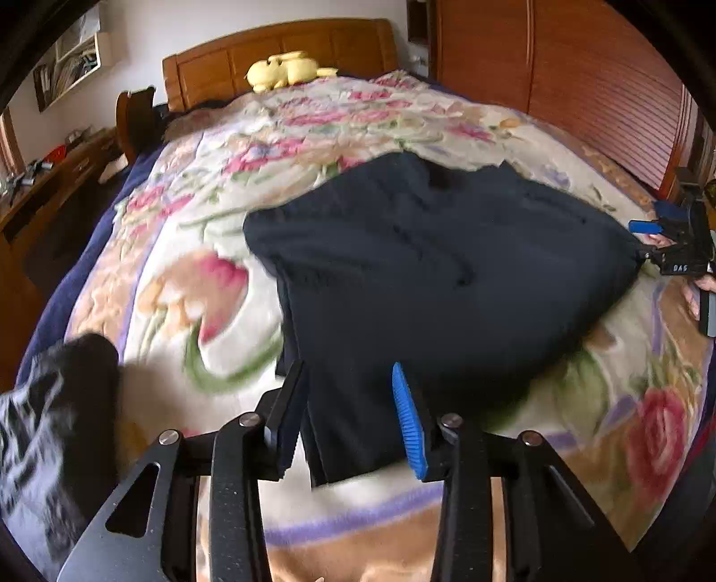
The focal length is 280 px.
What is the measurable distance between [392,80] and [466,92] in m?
0.407

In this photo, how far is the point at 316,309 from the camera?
21.1 centimetres

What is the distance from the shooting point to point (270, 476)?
66 millimetres

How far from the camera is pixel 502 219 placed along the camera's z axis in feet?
0.844

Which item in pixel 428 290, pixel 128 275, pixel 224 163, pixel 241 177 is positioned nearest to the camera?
pixel 428 290

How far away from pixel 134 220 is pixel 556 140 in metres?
1.044

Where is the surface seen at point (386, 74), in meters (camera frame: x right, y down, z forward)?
(0.213, -1.313, 1.191)

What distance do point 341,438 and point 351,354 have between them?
0.058 meters

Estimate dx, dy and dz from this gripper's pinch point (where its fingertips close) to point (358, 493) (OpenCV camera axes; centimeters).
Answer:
(0.5, 8.8, 1.5)

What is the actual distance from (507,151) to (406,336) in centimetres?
59.3

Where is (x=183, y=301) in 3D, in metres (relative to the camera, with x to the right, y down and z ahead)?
(-0.183, 0.000, 0.264)

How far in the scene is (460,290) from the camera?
208 mm

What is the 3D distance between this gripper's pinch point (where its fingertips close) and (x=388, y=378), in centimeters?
5.2

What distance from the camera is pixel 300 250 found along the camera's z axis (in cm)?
26.1

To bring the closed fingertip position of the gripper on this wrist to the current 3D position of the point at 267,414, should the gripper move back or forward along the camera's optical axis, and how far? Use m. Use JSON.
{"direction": "back", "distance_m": 0.052}

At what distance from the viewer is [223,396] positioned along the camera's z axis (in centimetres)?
19.5

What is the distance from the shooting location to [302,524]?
5.13 inches

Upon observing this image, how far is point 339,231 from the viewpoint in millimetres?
261

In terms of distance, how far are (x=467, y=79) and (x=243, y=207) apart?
4.464ft

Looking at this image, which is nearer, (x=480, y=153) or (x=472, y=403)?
(x=472, y=403)

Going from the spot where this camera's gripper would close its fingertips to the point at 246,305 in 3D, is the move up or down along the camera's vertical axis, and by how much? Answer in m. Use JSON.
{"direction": "up", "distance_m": 0.031}

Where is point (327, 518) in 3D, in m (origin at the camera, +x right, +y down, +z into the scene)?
(-0.014, 0.137, 0.133)

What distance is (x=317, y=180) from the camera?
0.420 m

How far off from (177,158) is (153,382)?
2.566 ft

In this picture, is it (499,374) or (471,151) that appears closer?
(499,374)

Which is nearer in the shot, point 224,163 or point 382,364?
point 382,364

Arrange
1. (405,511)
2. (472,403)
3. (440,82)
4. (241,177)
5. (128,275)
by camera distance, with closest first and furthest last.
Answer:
(405,511) < (472,403) < (128,275) < (241,177) < (440,82)
